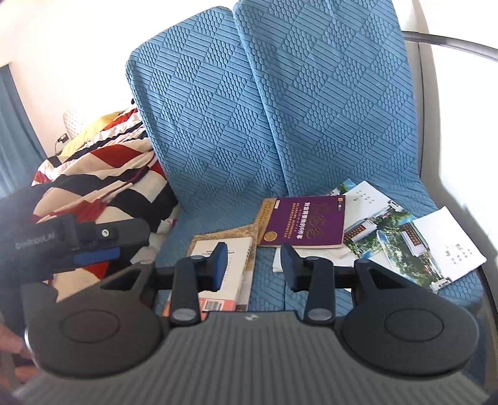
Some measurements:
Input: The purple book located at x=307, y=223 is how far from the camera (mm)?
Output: Roughly 484 millimetres.
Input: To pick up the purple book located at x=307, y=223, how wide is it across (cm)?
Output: I'd estimate 17.2 centimetres.
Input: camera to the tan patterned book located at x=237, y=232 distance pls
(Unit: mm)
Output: Maybe 538 millimetres.
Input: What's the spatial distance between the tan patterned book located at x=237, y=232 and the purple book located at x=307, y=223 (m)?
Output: Roughly 0.165 metres in a straight line.
